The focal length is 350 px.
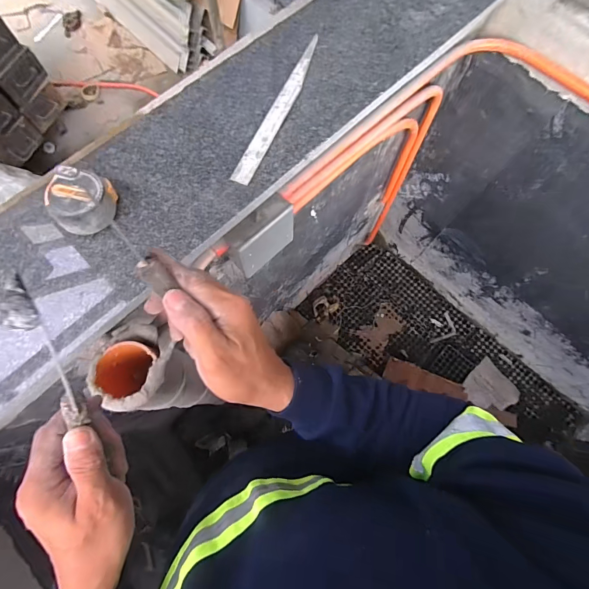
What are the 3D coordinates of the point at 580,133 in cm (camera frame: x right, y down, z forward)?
(60.9, -34.2, 74.3)

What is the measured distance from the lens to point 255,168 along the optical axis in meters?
0.47

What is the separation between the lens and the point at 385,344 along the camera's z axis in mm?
1536

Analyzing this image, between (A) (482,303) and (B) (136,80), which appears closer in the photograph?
(A) (482,303)

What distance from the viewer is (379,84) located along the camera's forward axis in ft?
1.71

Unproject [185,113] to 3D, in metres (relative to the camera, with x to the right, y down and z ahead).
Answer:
(-0.154, -0.256, 0.493)

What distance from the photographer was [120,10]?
2.13 m

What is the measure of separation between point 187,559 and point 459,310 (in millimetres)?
1521

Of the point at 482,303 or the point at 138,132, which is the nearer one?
the point at 138,132

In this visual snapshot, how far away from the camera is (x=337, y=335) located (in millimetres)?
1520

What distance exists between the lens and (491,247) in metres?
1.18

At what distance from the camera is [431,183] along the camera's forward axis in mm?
1167

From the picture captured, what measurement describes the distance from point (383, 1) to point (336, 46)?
0.13 metres

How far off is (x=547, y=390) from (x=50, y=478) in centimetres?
173.7

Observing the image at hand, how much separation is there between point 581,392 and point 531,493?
4.997 ft

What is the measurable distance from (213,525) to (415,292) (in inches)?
57.01

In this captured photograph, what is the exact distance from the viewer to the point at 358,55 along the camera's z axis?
539 millimetres

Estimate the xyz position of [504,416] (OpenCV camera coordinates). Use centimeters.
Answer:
(84.6, 49.3, 140.9)

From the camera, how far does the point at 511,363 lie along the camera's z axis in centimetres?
148.6

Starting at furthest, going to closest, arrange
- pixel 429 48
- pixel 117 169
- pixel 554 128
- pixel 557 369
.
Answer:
1. pixel 557 369
2. pixel 554 128
3. pixel 429 48
4. pixel 117 169

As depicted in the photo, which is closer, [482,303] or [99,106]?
[482,303]

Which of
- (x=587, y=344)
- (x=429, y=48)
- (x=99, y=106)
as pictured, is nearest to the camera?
(x=429, y=48)

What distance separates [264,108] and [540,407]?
1580 mm
